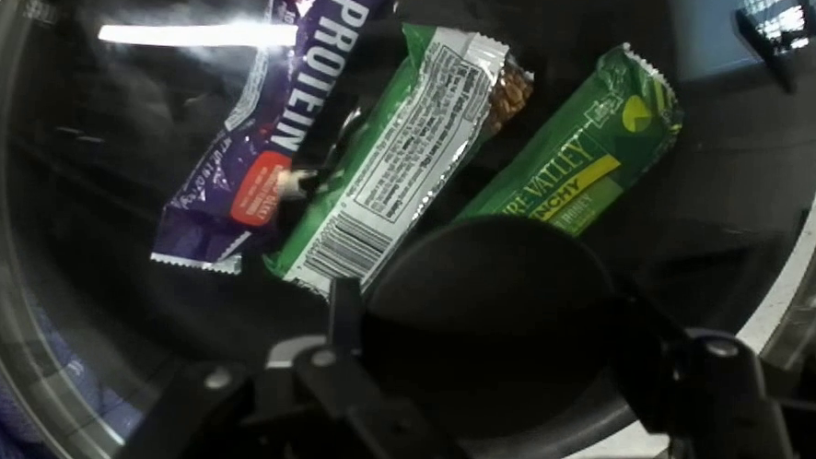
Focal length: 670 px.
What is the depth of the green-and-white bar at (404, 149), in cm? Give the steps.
True size ≈ 12.3 cm
Endpoints: (319, 293), (475, 33)
Size in pixels = sqrt((475 - 319)^2 + (293 - 33)^2) = 303 px
Depth = focal length * true size / size in pixels = 670 * 12.3 / 303 = 27.2 cm
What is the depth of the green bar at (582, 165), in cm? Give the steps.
True size ≈ 4.2 cm
Endpoints: (540, 128), (618, 198)
Size in pixels = sqrt((618 - 540)^2 + (198 - 128)^2) = 105 px
Depth = focal length * true size / size in pixels = 670 * 4.2 / 105 = 26.8 cm
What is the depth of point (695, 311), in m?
0.273
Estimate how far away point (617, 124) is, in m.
0.253
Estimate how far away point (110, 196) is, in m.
0.262
